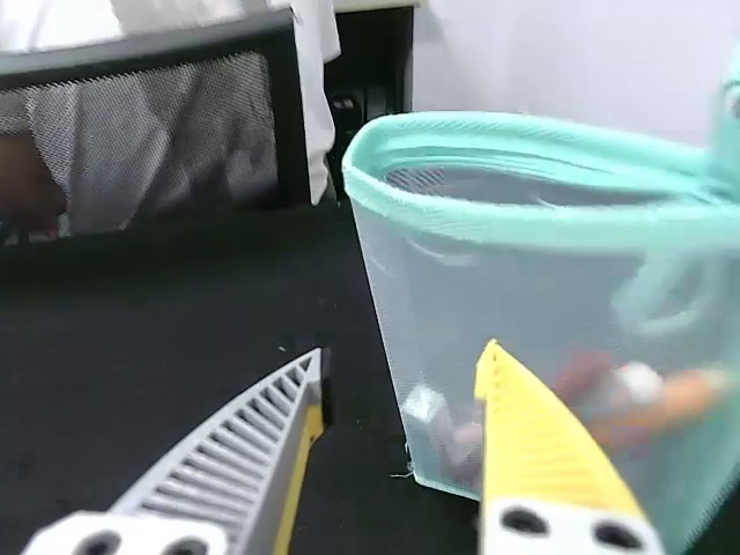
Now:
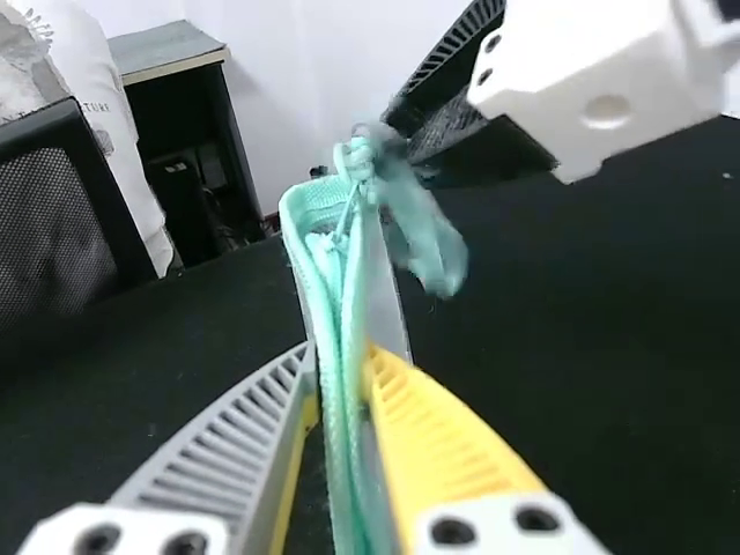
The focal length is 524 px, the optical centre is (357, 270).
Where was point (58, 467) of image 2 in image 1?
[193, 353]
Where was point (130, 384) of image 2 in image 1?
[272, 298]
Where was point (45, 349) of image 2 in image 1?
[204, 241]
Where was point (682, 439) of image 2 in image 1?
out of view
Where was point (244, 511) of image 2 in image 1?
on the gripper
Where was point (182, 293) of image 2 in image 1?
[338, 225]
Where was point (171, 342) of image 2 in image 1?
[318, 270]
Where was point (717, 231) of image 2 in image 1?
out of view
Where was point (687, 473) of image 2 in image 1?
out of view
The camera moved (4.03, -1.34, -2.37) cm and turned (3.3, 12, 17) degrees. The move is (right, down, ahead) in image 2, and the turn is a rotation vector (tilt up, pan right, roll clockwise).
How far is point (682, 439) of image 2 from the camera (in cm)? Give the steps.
Match in image 1: out of view, so can't triangulate
Estimated depth ≈ 31.8 cm
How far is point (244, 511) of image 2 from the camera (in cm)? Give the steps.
Match in image 1: it moves with the camera, so can't triangulate
Estimated depth ≈ 8.1 cm
